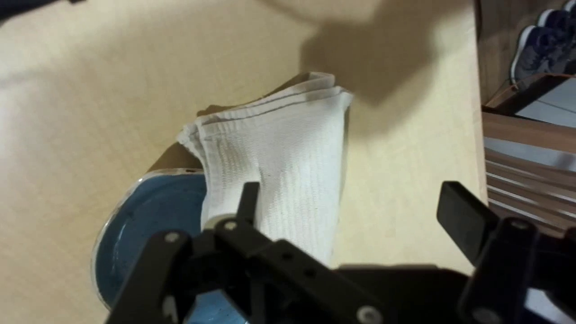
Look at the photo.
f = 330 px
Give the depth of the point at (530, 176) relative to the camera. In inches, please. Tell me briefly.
The camera is separated from the point at (530, 176) by 27.8 inches.
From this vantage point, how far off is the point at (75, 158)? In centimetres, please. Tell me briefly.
Along the camera's viewing axis, the point at (75, 158) is 28.7 centimetres out.
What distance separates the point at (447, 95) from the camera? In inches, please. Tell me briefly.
From the lens, the point at (447, 95) is about 17.2 inches away.
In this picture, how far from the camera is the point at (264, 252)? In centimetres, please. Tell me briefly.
Measured from the camera, the point at (264, 252) is 9.4 centimetres away.
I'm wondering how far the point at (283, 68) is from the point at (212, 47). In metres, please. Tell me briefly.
Straight-line distance, the point at (212, 47) to the point at (283, 68): 0.072 metres.
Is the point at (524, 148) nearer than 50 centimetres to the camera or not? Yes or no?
no
